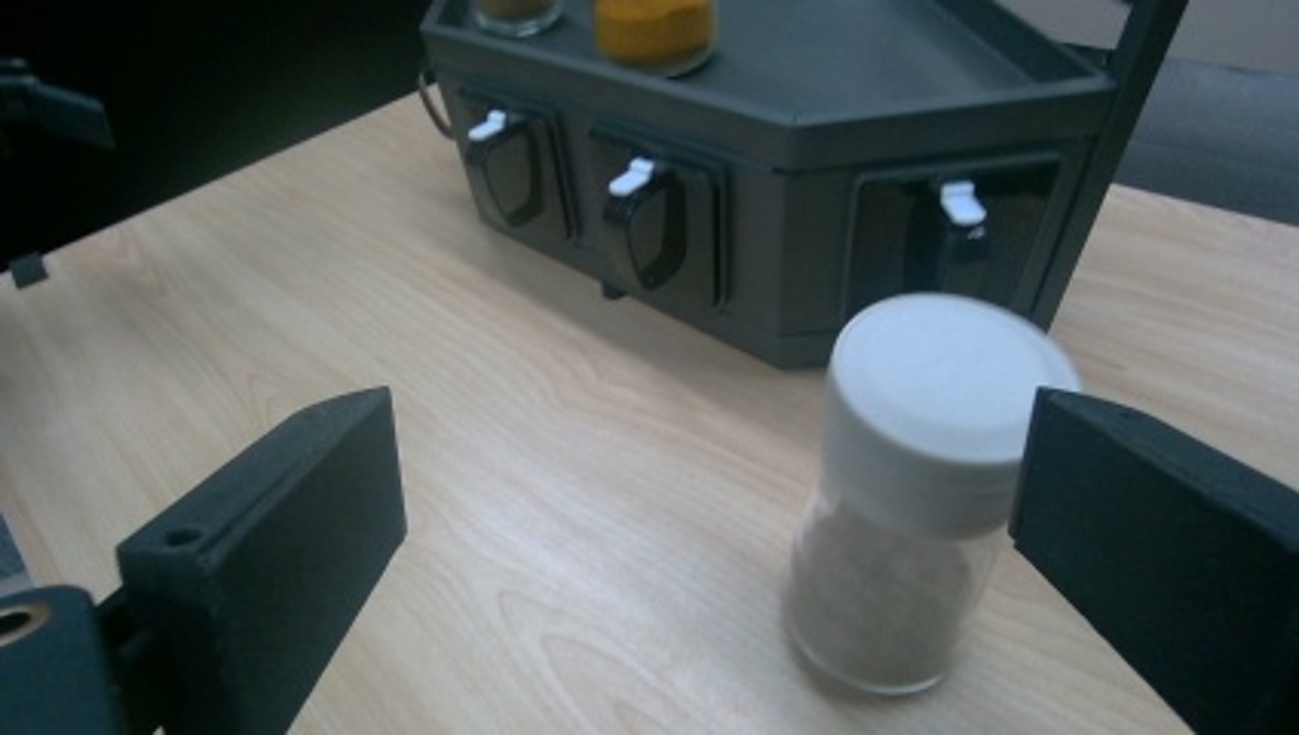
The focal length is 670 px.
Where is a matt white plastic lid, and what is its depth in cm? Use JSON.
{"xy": [945, 362], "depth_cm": 16.7}
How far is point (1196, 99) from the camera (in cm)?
160.7
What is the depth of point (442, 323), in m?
0.421
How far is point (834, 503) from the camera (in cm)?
19.2
